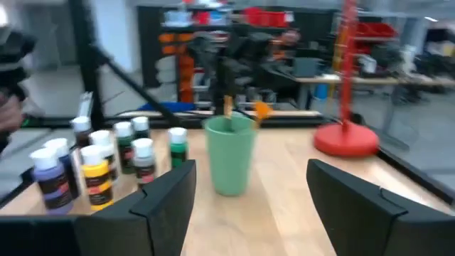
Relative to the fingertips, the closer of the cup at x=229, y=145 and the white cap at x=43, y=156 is the cup.
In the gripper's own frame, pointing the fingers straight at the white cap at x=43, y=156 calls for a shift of 26.5cm to the left and 9.0cm down.
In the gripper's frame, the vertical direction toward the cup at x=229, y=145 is down.
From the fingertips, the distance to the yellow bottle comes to 30.4cm.
